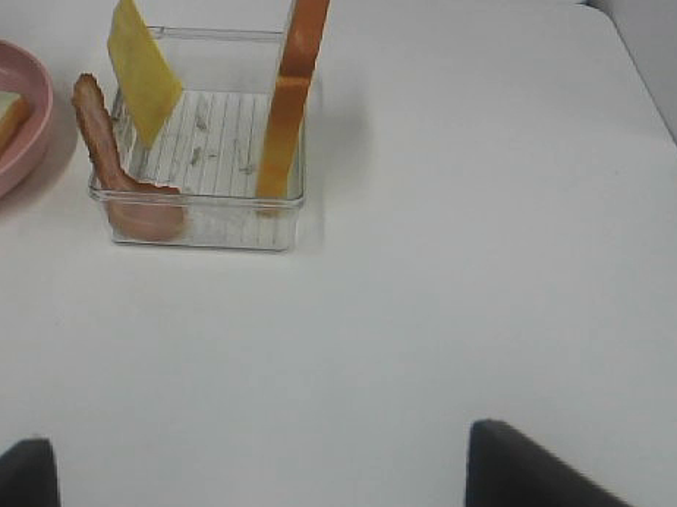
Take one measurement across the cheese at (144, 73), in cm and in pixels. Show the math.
Real size ≈ 8.8 cm
Edge pixels: (118, 4), (164, 122)
Size in pixels = √((164 − 118)² + (122 − 4)²) = 127 px
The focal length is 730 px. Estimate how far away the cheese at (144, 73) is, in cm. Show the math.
Distance from the camera = focal length × real size / size in pixels = 730 × 8.8 / 127 = 50.6 cm
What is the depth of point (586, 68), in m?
0.608
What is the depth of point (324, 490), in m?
0.370
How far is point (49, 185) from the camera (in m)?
0.515
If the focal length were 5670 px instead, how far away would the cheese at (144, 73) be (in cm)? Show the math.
Distance from the camera = focal length × real size / size in pixels = 5670 × 8.8 / 127 = 392.9 cm
